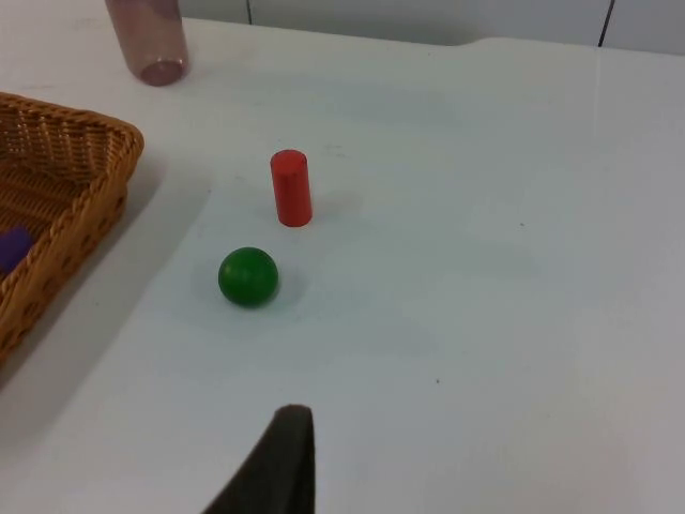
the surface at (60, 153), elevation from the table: 1.2 inches.
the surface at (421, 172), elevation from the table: 0.0 inches.
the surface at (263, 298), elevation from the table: 0.6 inches.
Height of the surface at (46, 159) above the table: 0.9 inches.
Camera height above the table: 15.3 inches.
